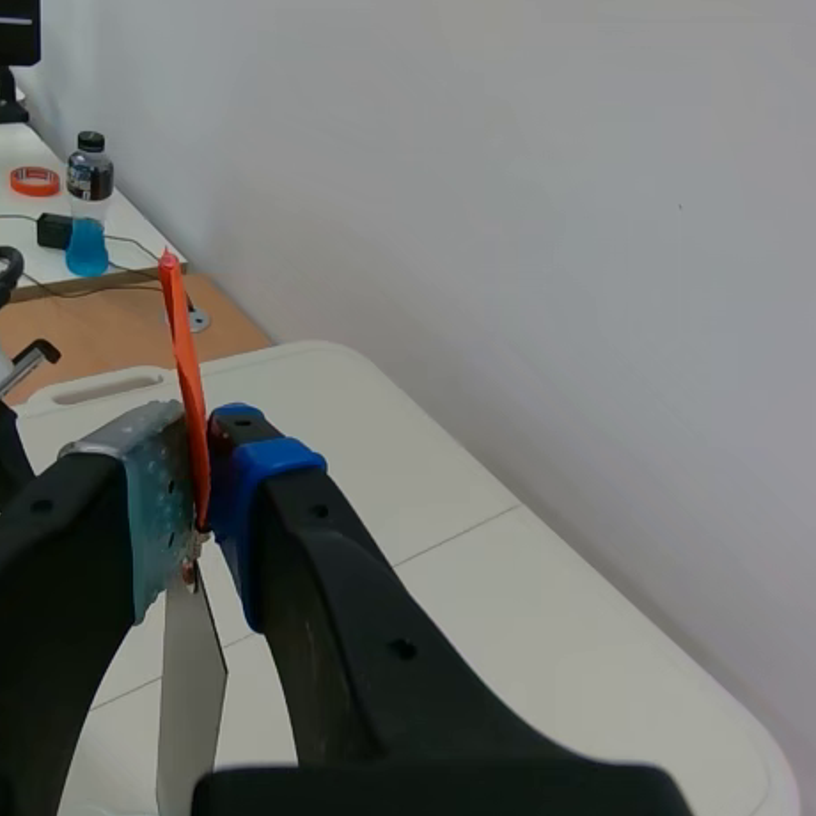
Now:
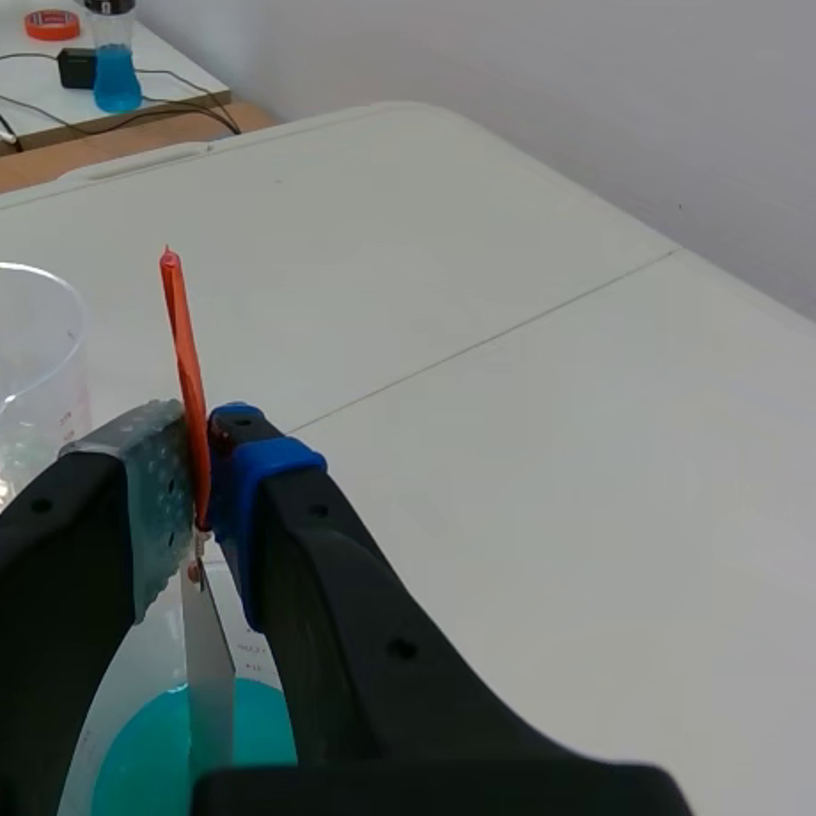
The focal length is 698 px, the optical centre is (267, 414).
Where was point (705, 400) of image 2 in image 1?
[519, 645]
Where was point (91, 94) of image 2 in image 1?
[63, 256]
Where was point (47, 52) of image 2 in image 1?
[28, 213]
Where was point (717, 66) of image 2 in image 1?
[562, 354]
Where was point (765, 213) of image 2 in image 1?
[595, 468]
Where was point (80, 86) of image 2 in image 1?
[54, 245]
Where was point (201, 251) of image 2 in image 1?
hidden
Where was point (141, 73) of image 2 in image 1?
[109, 240]
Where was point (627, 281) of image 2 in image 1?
[477, 531]
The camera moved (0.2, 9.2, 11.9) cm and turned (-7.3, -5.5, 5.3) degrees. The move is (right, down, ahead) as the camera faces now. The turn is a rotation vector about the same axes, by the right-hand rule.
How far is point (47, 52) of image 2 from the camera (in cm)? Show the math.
Match in image 1: (28, 213)
Lens distortion: small
Corrected for the turn = (28, 213) rotated by (7.3, 5.5, -5.3) degrees = (70, 141)
Parallax in y = 141 - 52 = 89 px
Pixels from centre = 141 - 414 = -273 px
Depth = (focal length * move down - pixels from centre * move ahead) / parallax = (698 * 9.2 - (-273) * 11.9) / 89 = (6421.6 - (-3248.7)) / 89 = 9670.3 / 89 = 108.7 cm
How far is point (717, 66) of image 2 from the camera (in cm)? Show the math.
Match in image 1: (562, 354)
Lens distortion: too large to triangulate
Estimated depth: about 52.2 cm
